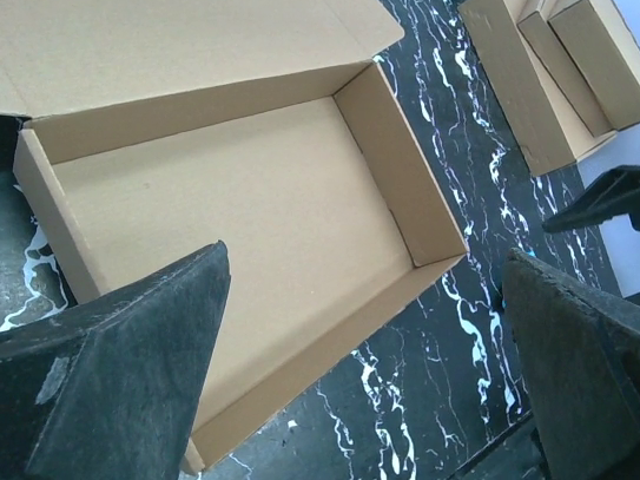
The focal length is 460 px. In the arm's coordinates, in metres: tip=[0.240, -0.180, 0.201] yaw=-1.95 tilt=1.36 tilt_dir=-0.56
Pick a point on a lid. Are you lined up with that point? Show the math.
Lid: pixel (132, 7)
Going straight down, the gripper lands at: (166, 325)
Offset right in the image ≈ -0.069 m
Offset up in the image ≈ 0.176 m
Image right, in the arm's axes = (cos(yaw), sin(yaw)) = (cos(-1.95), sin(-1.95)) = (-0.370, -0.929)
Image up, in the arm's axes = (-sin(yaw), cos(yaw)) = (0.929, -0.370)
Move = offset right × image right + offset up × image up = -0.069 × (-0.370, -0.929) + 0.176 × (0.929, -0.370) = (0.189, -0.001) m
New position = tip + move = (0.240, -0.180) + (0.189, -0.001) = (0.429, -0.181) m
Length of the move = √(0.189² + (-0.001)²) = 0.189 m
Lined up (within 0.02 m)? 0.189 ≥ 0.02, so no
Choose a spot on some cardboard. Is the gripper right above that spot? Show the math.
Cardboard: pixel (192, 73)
Going straight down, the gripper lands at: (166, 325)
Offset right in the image ≈ -0.030 m (measured parallel to the ground, though from here the point appears right of the landing spot)
Offset up in the image ≈ 0.138 m
Image right, in the arm's axes = (cos(yaw), sin(yaw)) = (cos(-1.95), sin(-1.95)) = (-0.370, -0.929)
Image up, in the arm's axes = (-sin(yaw), cos(yaw)) = (0.929, -0.370)
Move = offset right × image right + offset up × image up = -0.030 × (-0.370, -0.929) + 0.138 × (0.929, -0.370) = (0.139, -0.023) m
New position = tip + move = (0.240, -0.180) + (0.139, -0.023) = (0.379, -0.203) m
Length of the move = √(0.139² + (-0.023)²) = 0.141 m
Lined up (within 0.02 m)? 0.141 ≥ 0.02, so no
